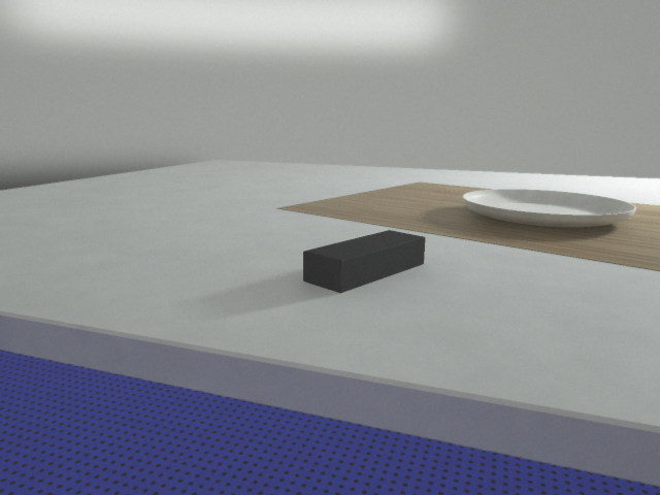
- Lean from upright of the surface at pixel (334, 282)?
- approximately 0°
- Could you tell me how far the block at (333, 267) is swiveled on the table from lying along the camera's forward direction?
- approximately 43°
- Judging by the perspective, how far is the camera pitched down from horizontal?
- approximately 14°
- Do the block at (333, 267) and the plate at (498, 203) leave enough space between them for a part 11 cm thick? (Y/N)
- Y
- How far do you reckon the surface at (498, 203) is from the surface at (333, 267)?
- approximately 44 cm
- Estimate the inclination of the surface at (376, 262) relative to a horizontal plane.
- approximately 90°
